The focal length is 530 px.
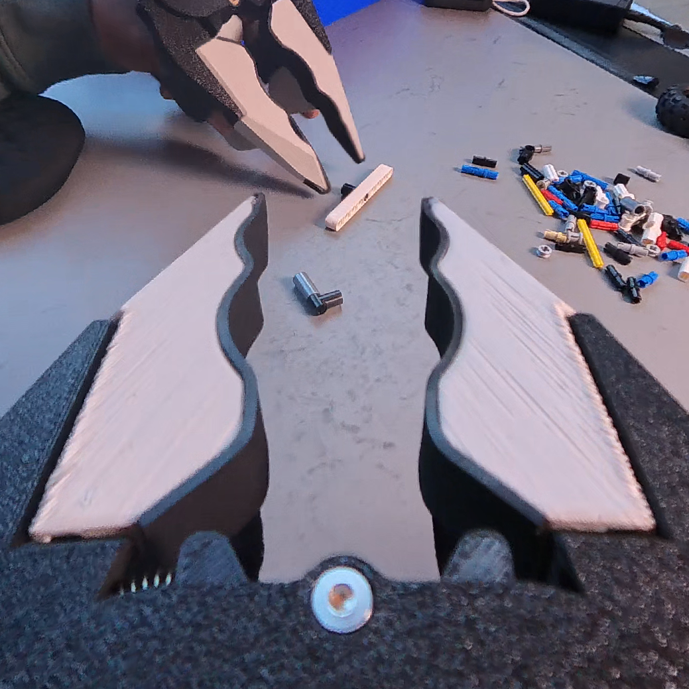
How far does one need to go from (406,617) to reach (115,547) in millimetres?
33

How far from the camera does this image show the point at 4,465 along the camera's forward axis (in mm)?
72

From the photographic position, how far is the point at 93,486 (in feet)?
0.23

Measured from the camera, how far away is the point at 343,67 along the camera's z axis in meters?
0.43

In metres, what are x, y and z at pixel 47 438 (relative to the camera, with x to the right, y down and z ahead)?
(-0.040, 0.011, 0.075)

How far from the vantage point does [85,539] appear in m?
0.07

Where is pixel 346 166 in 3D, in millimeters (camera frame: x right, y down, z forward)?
(1, -120, 336)

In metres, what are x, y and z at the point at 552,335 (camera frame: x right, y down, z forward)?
(0.035, -0.003, 0.091)

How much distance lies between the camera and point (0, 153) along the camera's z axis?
0.29 metres

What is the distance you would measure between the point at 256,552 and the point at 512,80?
0.43 m

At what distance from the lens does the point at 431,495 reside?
8.2 centimetres

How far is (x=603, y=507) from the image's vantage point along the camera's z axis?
6.8cm

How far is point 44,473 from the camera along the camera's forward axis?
0.07 metres

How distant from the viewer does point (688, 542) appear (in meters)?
0.07
